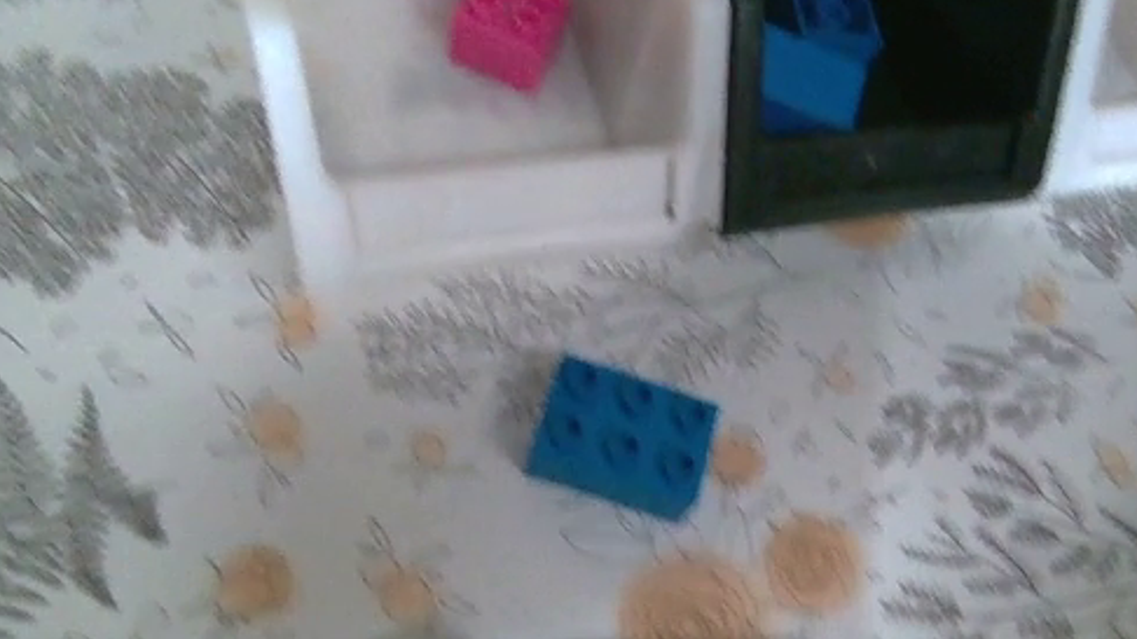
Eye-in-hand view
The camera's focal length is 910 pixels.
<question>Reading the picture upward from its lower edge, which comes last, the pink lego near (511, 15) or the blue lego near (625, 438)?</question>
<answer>the pink lego</answer>
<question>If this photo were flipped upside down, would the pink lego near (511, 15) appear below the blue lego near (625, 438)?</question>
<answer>yes</answer>
